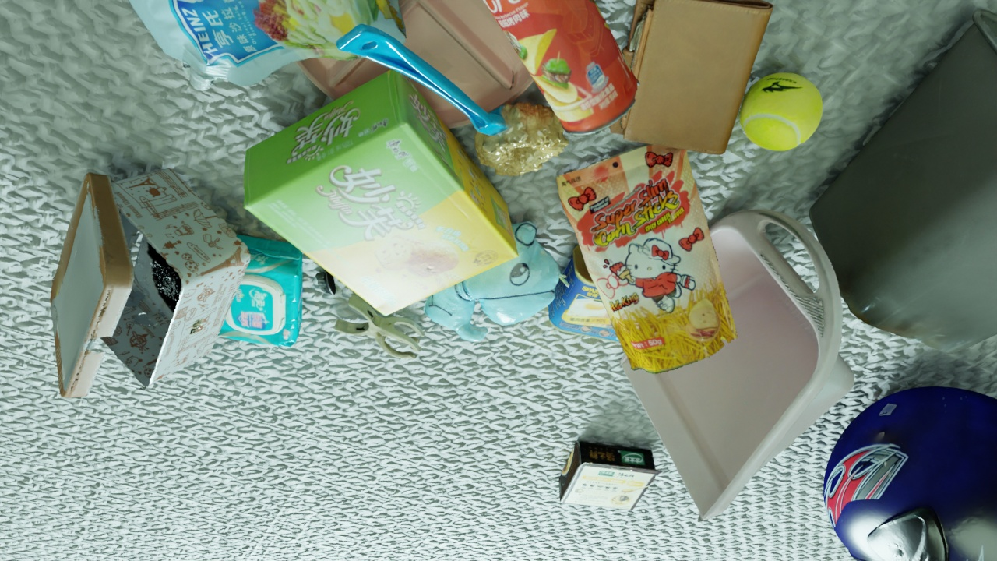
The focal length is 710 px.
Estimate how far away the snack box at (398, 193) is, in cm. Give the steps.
Edges: (246, 209), (431, 107)
Actual span parallel to the image plane: about 19.0 cm
Apparent span = sqrt((431 - 246)^2 + (209 - 107)^2) = 211 px
Distance = focal length * actual span / apparent span = 710 * 19.0 / 211 = 63.9 cm
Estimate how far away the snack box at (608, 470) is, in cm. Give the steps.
Edges: (562, 470), (651, 481)
Actual span parallel to the image plane: about 12.7 cm
Apparent span = sqrt((651 - 562)^2 + (481 - 470)^2) = 90 px
Distance = focal length * actual span / apparent span = 710 * 12.7 / 90 = 100.2 cm
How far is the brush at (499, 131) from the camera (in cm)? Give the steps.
Edges: (336, 44), (563, 149)
Actual span parallel to the image plane: about 19.5 cm
Apparent span = sqrt((563 - 336)^2 + (149 - 44)^2) = 250 px
Distance = focal length * actual span / apparent span = 710 * 19.5 / 250 = 55.4 cm
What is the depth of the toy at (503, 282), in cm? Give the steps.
Edges: (429, 317), (536, 227)
Actual span parallel to the image plane: about 14.8 cm
Apparent span = sqrt((536 - 429)^2 + (317 - 227)^2) = 140 px
Distance = focal length * actual span / apparent span = 710 * 14.8 / 140 = 75.1 cm
